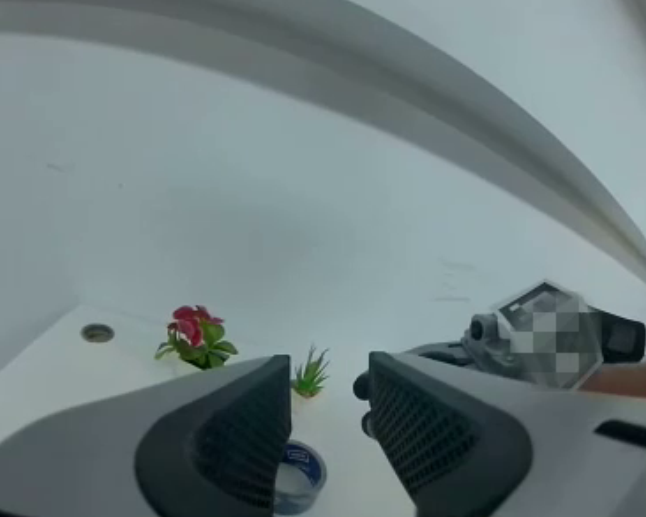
**Question:** Check whether the distance from the camera to point (258, 323) exceeds 10 in.
(A) No (B) Yes
**Answer:** (B)

**Question:** What depth does the camera see point (415, 44) at?
(A) 32 in (B) 16 in (C) 8 in
**Answer:** (B)

**Question:** I want to know how far point (477, 66) is from point (486, 254).
(A) 56 in (B) 34 in (C) 13 in (D) 21 in
**Answer:** (D)

**Question:** checking depth order, point (477, 66) or point (468, 290) nearer the camera?
(A) point (468, 290) (B) point (477, 66)
**Answer:** (B)

**Question:** Say the depth of point (510, 80).
(A) 17 in (B) 6 in (C) 28 in (D) 10 in
**Answer:** (A)

**Question:** Guess how far point (486, 254) is from the lens.
(A) 17 in (B) 29 in
**Answer:** (B)

